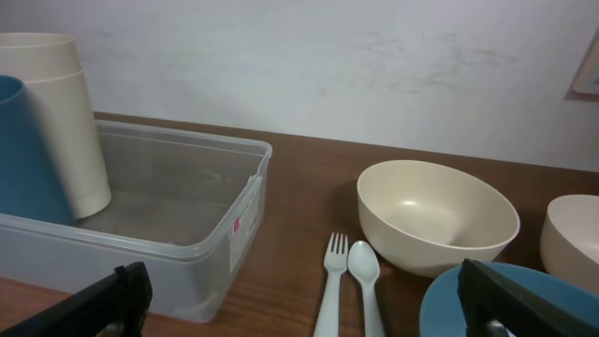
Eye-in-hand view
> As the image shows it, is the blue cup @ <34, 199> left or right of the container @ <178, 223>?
Left
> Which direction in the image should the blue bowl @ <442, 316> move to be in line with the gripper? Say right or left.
Left
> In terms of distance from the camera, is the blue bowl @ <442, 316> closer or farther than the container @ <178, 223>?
Closer
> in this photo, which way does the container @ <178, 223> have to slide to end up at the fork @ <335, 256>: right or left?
Right
